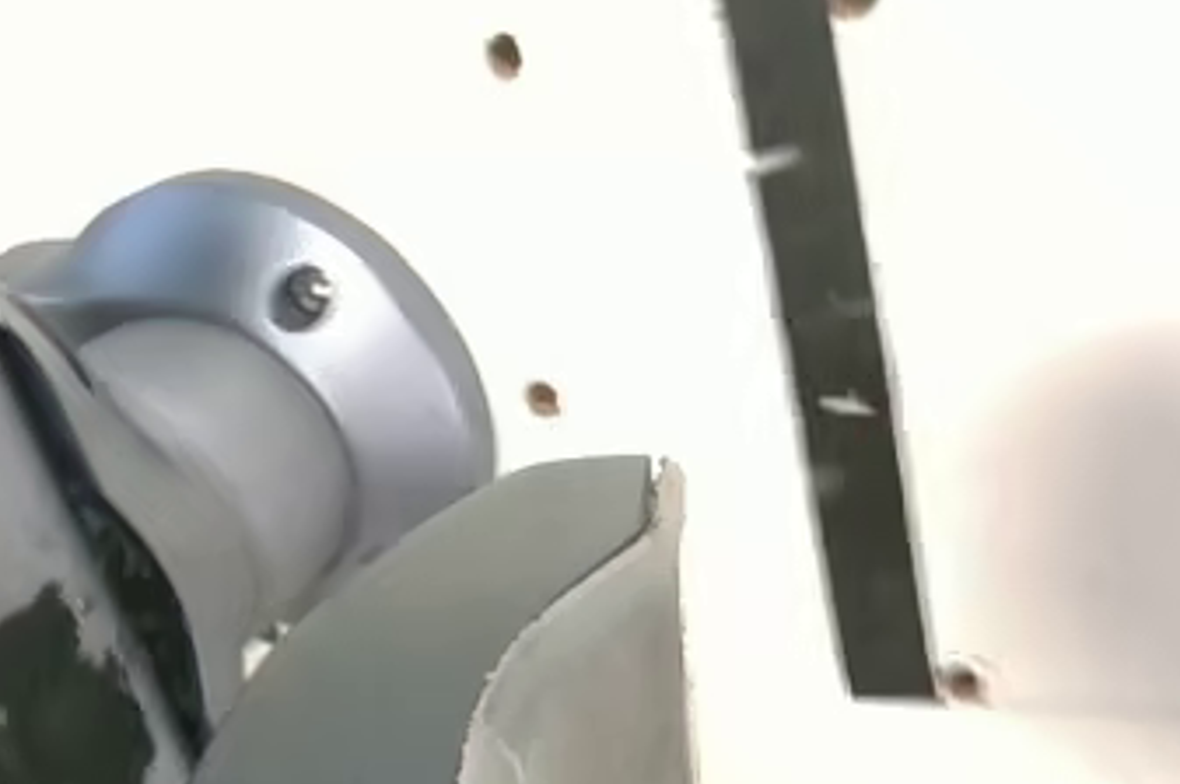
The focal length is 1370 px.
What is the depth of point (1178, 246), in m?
0.222
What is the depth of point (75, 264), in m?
0.279
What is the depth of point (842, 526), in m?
0.273
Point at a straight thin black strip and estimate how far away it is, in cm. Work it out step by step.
Position in the image: (821, 323)
Edges: (782, 333), (876, 317)
Size in pixels = √((876 − 782)² + (333 − 317)²) = 95 px
Physical size ≈ 1.7 cm
Depth = focal length × physical size / size in pixels = 1370 × 1.7 / 95 = 24.5 cm
